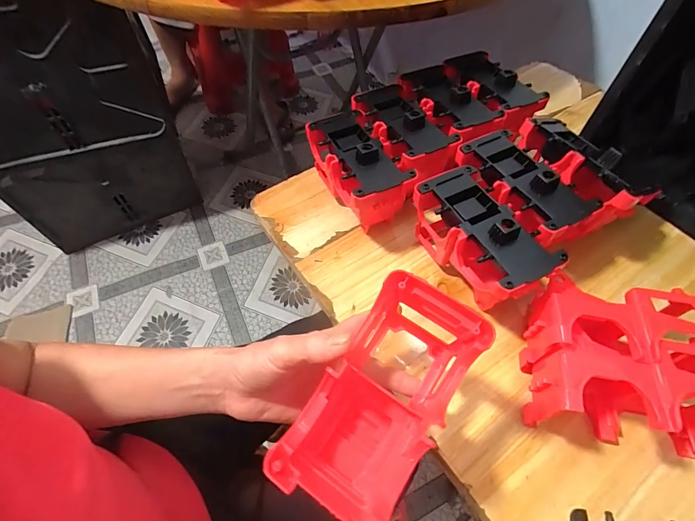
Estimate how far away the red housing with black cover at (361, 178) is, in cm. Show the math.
Endpoints: (309, 122), (394, 214)
True size ≈ 16.2 cm
Size in pixels = √((394 − 309)² + (214 − 122)²) = 125 px
Focal length ≈ 350 px
Depth = focal length × true size / size in pixels = 350 × 16.2 / 125 = 45.4 cm
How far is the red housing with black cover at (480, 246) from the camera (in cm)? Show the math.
Endpoints: (423, 181), (530, 290)
True size ≈ 16.5 cm
Size in pixels = √((530 − 423)² + (290 − 181)²) = 153 px
Depth = focal length × true size / size in pixels = 350 × 16.5 / 153 = 37.7 cm
